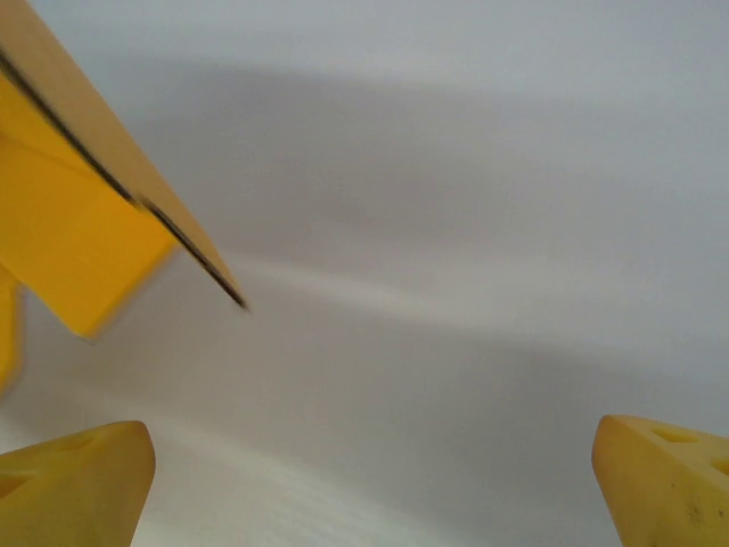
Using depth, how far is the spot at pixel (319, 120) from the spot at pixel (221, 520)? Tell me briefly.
Around 24.2 cm, point to point.
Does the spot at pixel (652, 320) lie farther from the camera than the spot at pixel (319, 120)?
no
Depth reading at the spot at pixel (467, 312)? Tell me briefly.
Estimated at 21.5 cm.
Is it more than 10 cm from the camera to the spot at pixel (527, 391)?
yes
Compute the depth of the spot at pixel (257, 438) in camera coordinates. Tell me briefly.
Maybe 20.1 cm.
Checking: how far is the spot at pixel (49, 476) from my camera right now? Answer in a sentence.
It's about 6.9 cm away.
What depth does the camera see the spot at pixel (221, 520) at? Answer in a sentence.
It's about 18.6 cm away.
